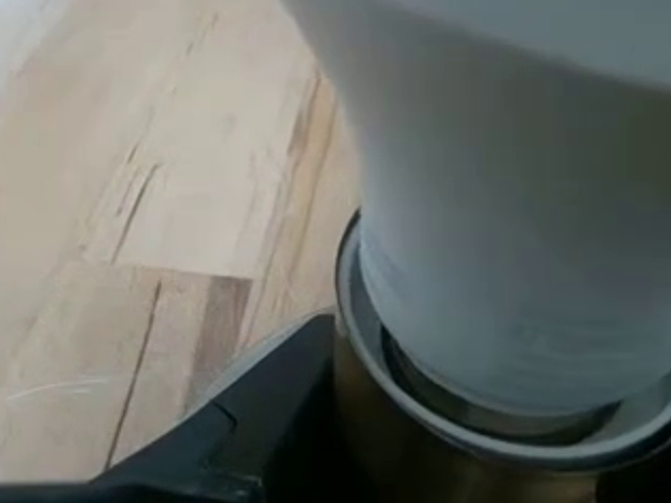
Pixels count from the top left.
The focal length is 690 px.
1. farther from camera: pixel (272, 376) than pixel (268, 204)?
No
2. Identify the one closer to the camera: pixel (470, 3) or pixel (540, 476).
Pixel (470, 3)
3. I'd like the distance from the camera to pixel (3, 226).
About 15.8 cm
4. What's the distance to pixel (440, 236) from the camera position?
About 5.5 cm
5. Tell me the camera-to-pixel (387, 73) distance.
About 4.5 cm
